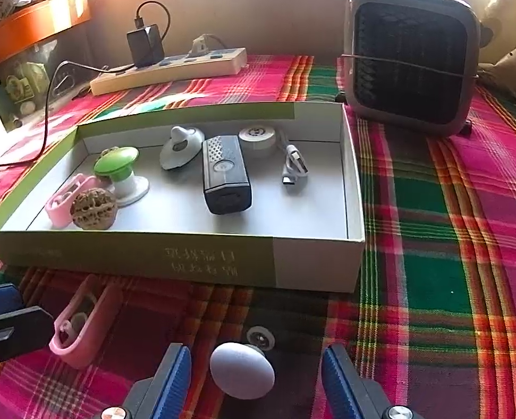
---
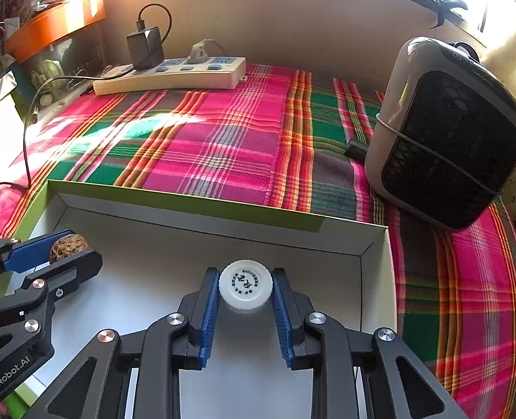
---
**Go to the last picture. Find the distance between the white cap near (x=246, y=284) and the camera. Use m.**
0.108 m.

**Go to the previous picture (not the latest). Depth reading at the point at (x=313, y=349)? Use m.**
0.129 m.

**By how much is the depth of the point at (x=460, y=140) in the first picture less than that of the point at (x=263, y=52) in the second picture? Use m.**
0.096 m.

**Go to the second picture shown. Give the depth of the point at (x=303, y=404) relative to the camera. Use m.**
0.087 m.

